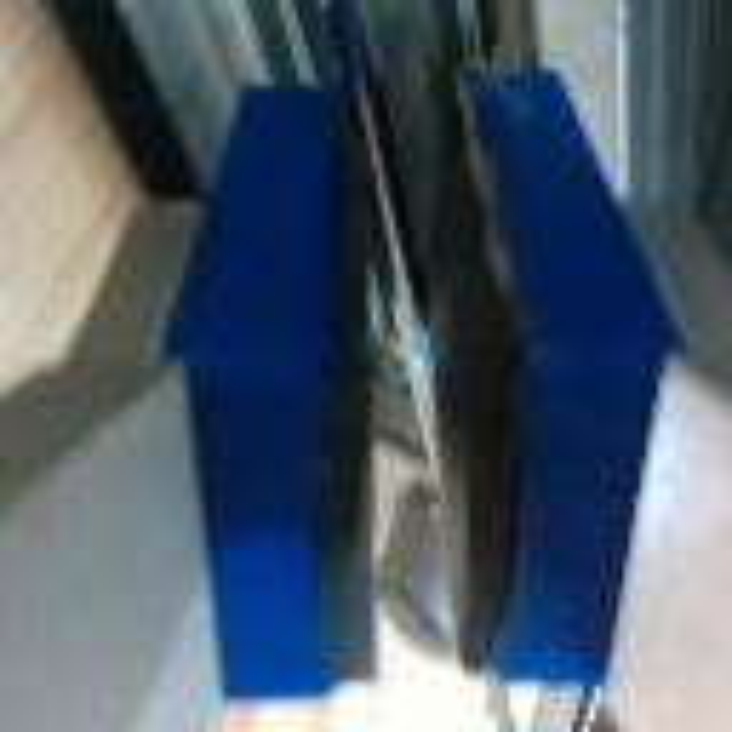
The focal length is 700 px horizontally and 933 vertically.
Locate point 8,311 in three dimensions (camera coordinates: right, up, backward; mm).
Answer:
(-72, 8, -143)

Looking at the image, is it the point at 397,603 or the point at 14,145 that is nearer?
the point at 14,145

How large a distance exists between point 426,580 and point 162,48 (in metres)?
0.12

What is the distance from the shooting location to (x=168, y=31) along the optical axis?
14.4cm

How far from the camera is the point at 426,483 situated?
198mm

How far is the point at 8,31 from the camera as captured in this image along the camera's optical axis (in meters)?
0.13

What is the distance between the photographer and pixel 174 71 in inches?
5.76

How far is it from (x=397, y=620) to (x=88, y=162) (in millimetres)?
127

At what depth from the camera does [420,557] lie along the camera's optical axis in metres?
0.20

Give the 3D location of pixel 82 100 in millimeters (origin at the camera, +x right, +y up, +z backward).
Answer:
(-58, 41, -146)

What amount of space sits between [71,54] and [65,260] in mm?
31

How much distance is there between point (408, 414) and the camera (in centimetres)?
19.6

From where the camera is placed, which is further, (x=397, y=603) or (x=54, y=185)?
(x=397, y=603)

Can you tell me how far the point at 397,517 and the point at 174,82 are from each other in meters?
0.11

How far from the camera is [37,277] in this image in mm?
146

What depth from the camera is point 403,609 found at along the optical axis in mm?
204

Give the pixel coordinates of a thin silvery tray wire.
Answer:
(397, 254)
